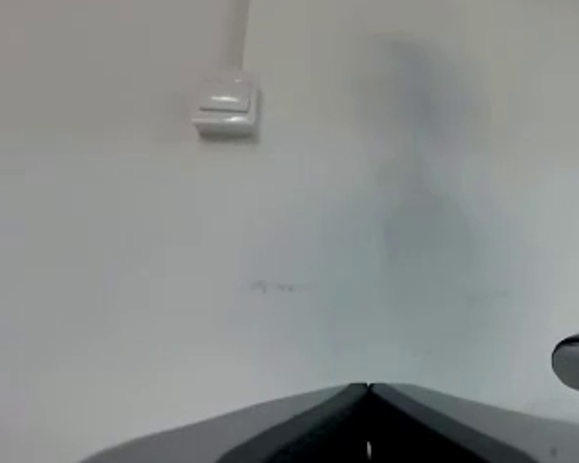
Query: At what distance from the camera does the surface at x=302, y=142 appear? (in meters) Roughly is fine.
Result: The picture puts the surface at x=302, y=142 at a depth of 0.45m.
Query: I'd like the distance from the camera to the surface at x=327, y=133. (in meters) Roughly is fine.
Result: The surface at x=327, y=133 appears at a camera distance of 0.45m.
Query: please estimate depth for the surface at x=158, y=290
(in meters) Roughly is fine.
Result: From where the picture was taken, the surface at x=158, y=290 is about 0.41m away.
Query: does the surface at x=311, y=216 exceed 0.2m in distance from the camera
Result: yep
Query: From where this photo was taken, how far away is the surface at x=496, y=220? (in meters) Roughly is fine.
Result: The picture puts the surface at x=496, y=220 at a depth of 0.47m.
Query: What's the z-distance of the surface at x=374, y=269 from the camera? (in meters) Roughly is fine.
Result: The z-distance from the camera to the surface at x=374, y=269 is 0.44m.
